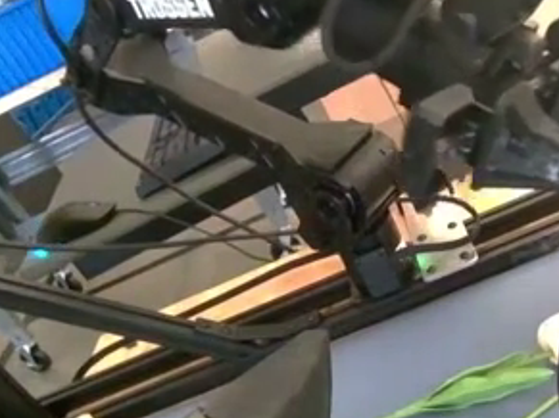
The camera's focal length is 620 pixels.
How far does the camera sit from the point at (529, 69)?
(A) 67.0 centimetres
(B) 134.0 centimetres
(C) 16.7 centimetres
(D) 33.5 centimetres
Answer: D
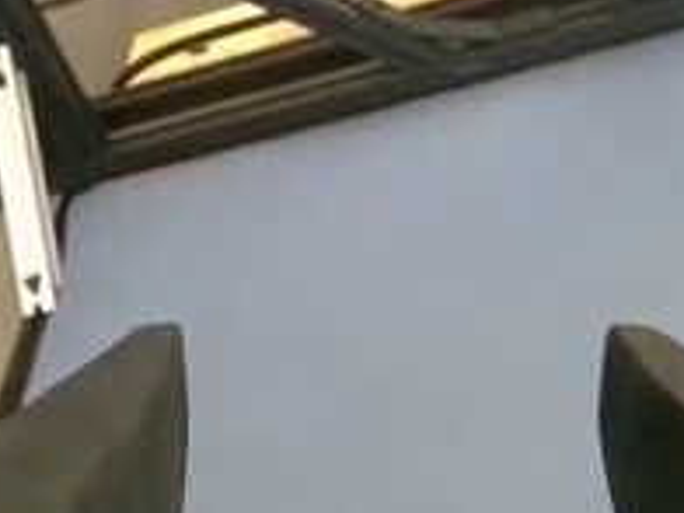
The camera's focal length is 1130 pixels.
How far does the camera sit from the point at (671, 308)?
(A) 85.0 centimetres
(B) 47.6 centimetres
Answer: B
